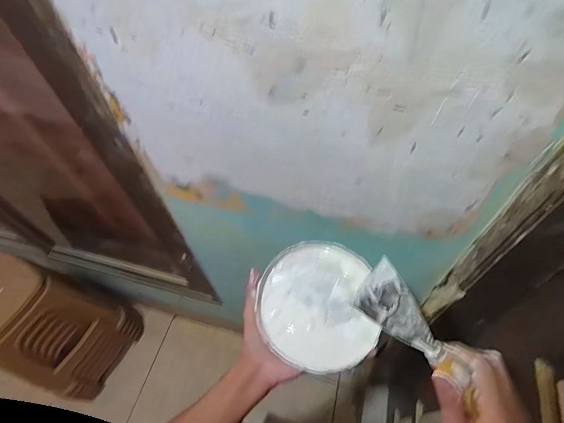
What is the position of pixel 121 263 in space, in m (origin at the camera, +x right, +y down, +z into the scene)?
(-0.658, 0.213, 1.381)

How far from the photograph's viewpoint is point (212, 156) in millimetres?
549

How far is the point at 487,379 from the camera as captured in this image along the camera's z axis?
0.976ft

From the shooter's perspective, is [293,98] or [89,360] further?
[89,360]

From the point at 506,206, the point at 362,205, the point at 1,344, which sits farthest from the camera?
the point at 1,344

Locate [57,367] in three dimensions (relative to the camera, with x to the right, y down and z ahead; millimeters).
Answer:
(-765, 530, 1143)

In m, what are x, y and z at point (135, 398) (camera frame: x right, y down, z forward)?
(-0.588, 0.748, 1.347)

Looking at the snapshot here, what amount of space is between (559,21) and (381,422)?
136.5 cm

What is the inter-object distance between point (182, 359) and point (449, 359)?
1364 millimetres

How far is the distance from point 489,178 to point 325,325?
0.886 feet

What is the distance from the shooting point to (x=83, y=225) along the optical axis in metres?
1.30

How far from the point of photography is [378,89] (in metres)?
0.37

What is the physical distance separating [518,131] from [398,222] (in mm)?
217

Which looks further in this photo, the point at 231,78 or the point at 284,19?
the point at 231,78

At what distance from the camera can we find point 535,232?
16.10 inches

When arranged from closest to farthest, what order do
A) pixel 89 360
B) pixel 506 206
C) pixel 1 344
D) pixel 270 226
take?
pixel 506 206, pixel 270 226, pixel 1 344, pixel 89 360

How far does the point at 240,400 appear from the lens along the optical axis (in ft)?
1.34

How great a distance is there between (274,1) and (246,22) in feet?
0.13

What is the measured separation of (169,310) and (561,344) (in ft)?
4.55

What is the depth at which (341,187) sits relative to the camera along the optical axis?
51.7cm

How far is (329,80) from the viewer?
0.38 meters

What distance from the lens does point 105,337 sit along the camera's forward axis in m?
1.29

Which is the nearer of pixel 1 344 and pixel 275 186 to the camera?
pixel 275 186
